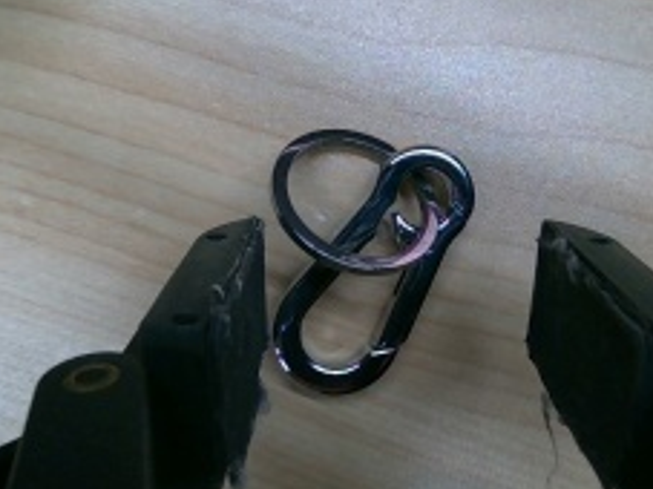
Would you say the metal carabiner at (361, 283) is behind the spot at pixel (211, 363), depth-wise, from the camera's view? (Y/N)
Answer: Y.
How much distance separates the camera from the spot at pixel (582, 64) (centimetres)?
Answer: Roughly 12.1 cm from the viewpoint.
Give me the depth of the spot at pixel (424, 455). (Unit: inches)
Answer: I'd estimate 4.6 in.
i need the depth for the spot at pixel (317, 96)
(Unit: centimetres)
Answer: 11.6 cm or so.
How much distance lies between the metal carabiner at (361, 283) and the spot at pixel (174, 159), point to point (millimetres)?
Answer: My estimate is 41 mm.
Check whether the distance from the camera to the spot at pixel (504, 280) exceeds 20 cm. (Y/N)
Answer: N.
